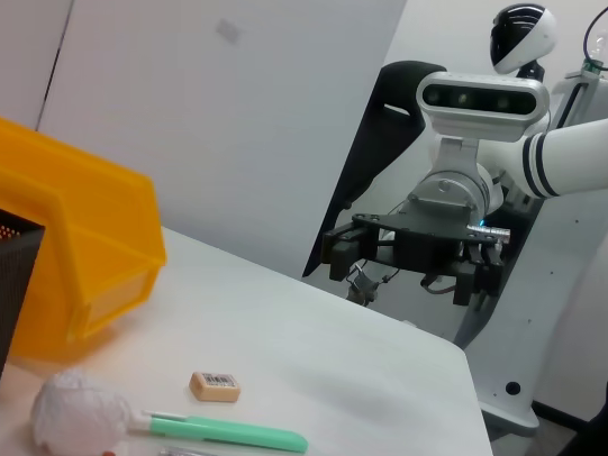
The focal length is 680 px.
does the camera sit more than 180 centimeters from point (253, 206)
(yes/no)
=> No.
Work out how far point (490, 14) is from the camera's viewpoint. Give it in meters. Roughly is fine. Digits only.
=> 2.49
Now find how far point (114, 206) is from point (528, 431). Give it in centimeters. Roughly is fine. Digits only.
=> 161
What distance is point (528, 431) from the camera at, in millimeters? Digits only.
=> 1858
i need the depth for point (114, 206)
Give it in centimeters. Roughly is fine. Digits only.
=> 56
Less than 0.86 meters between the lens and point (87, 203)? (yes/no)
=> Yes.
